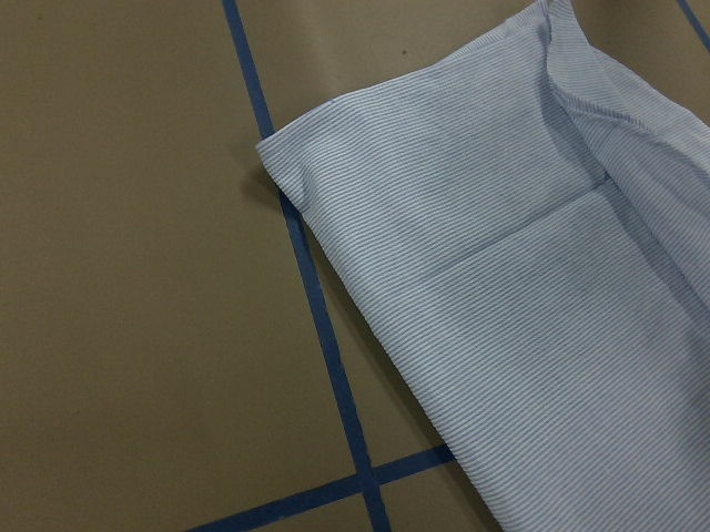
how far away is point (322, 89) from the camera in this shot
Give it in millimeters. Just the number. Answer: 375
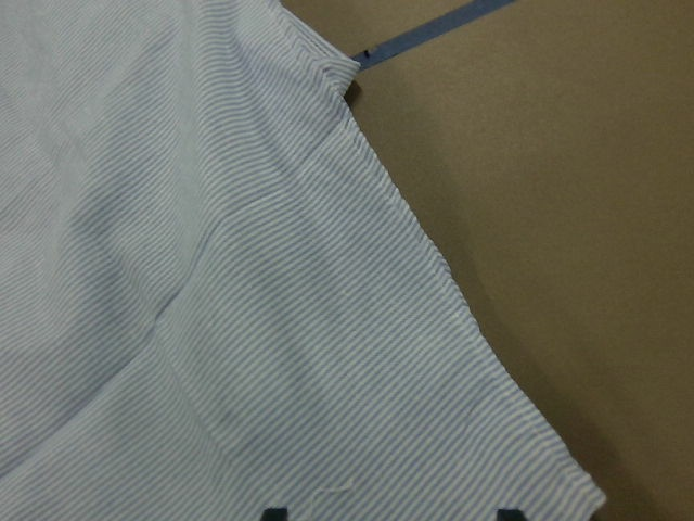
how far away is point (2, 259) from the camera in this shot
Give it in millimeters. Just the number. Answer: 237
